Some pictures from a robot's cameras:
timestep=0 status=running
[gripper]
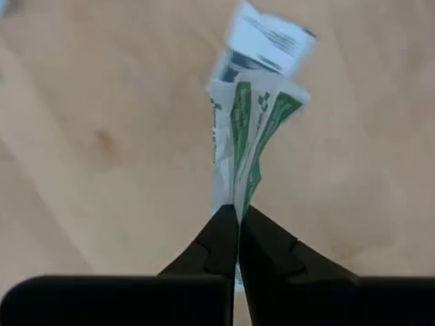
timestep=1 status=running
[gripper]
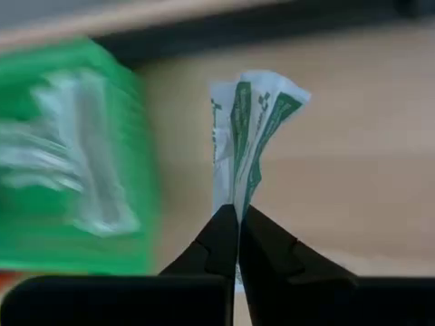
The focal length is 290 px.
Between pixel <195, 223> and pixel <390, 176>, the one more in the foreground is pixel <390, 176>.
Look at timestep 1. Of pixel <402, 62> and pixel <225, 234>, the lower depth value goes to pixel <225, 234>.
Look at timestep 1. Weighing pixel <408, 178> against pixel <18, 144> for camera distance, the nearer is pixel <408, 178>.
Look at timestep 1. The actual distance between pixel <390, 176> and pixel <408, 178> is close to 0.9 centimeters.
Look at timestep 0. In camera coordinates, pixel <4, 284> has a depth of 25.1 centimeters.
